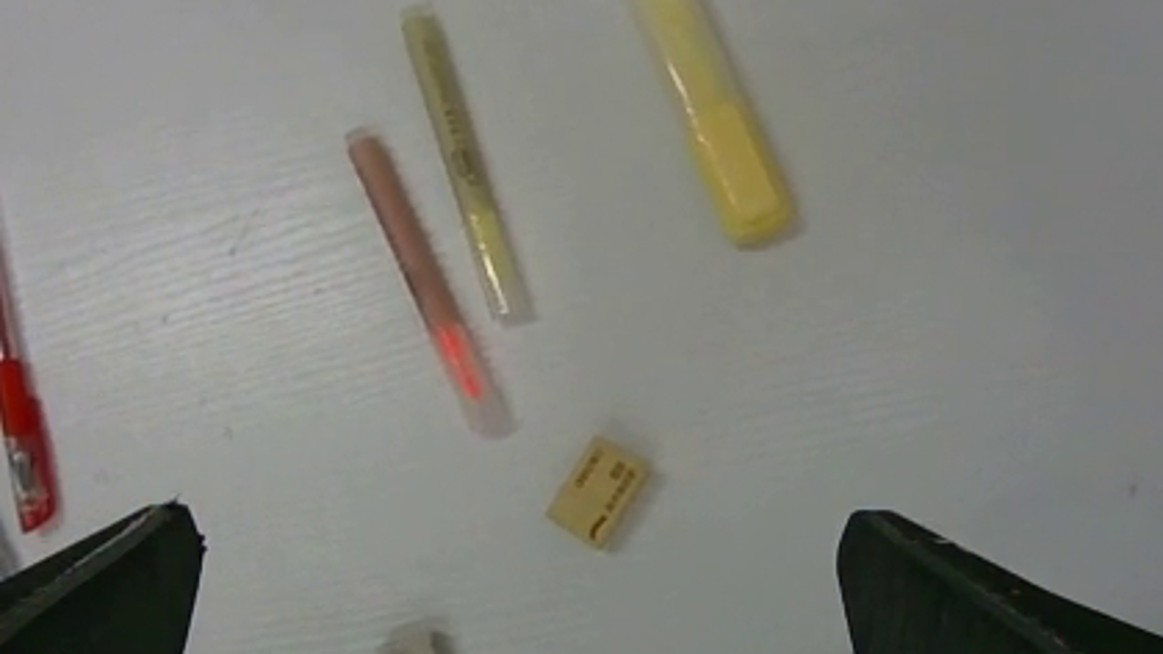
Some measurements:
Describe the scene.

Several pens or markers and a small tan block with dark printing lie on a pale, faintly grained surface. Two dark gripper fingers reach in from the bottom corners. Some objects are cut off by the edges of the photo.

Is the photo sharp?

No, it's a bit blurry.

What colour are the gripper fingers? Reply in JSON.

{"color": "black"}

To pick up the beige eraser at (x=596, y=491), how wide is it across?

about 0.022 meters

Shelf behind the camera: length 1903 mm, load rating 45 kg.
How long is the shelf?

1903 mm

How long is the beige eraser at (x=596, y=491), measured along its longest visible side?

about 0.034 meters

